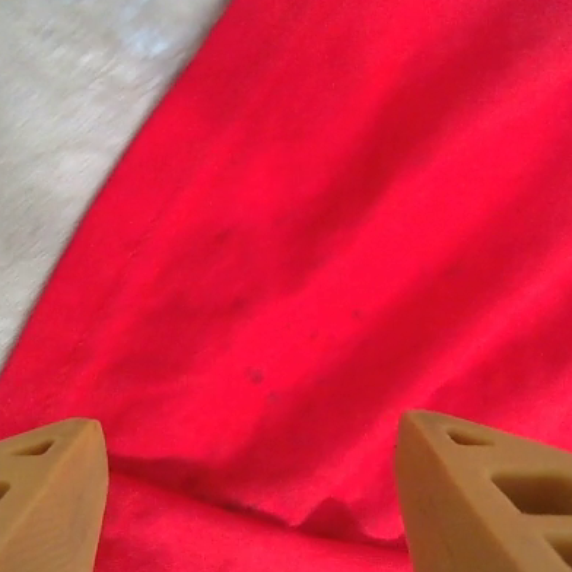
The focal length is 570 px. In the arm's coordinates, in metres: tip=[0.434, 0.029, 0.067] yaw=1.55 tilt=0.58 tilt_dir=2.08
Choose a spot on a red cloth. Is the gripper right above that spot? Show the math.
Red cloth: at (419, 184)
Spot straight below the gripper: (145, 345)
Offset right in the picture ≈ 0.081 m
Offset up in the picture ≈ 0.035 m
Picture right, in the arm's axes = (cos(yaw), sin(yaw)) = (cos(1.55), sin(1.55)) = (0.021, 1.000)
Picture up, in the arm's axes = (-sin(yaw), cos(yaw)) = (-1.000, 0.021)
Move = offset right × picture right + offset up × picture up = 0.081 × (0.021, 1.000) + 0.035 × (-1.000, 0.021) = (-0.033, 0.082) m
Target = tip + move = (0.434, 0.029) + (-0.033, 0.082) = (0.401, 0.111) m
Distance to move = √((-0.033)² + 0.082²) = 0.088 m
Lined up (within 0.02 m)? 0.088 ≥ 0.02, so no
